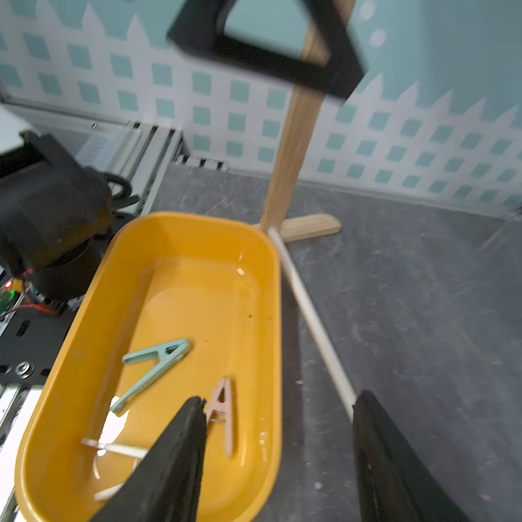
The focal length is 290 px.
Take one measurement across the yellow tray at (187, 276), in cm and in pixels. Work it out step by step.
Actual size ~ 16.3 cm
Opposite edges: (53, 367), (280, 367)
Size in the image = 280 - 53 = 227 px
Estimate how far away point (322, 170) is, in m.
0.58
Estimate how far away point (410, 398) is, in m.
0.31
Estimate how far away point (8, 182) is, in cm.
19.6
